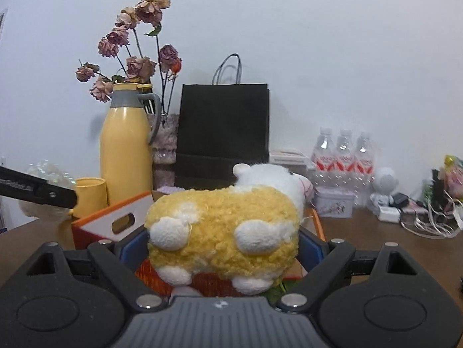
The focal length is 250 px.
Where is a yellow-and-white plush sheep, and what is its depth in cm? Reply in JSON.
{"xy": [227, 228], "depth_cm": 11.6}
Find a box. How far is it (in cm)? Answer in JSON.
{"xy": [117, 221], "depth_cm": 39.4}
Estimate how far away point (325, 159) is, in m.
0.653
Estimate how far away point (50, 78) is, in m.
0.937
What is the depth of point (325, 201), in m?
0.583
